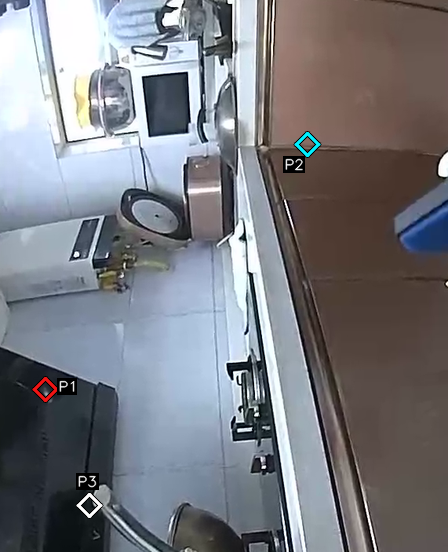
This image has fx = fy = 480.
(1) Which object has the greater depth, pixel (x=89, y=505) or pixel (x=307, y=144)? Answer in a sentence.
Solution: Pixel (x=307, y=144) is the more distant one.
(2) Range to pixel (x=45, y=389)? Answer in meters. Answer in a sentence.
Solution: Its depth is about 1.15 meters.
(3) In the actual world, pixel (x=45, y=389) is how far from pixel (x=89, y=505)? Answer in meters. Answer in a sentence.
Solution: My estimate is 0.32 meters.
